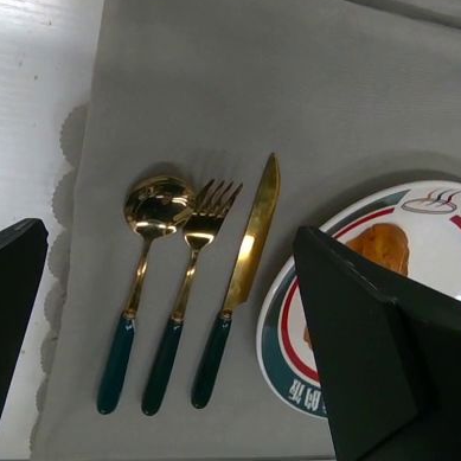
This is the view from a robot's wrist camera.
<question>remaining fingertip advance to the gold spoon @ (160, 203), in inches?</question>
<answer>About 2.7in.</answer>
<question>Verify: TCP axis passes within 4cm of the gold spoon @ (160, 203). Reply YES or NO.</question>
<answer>NO.</answer>
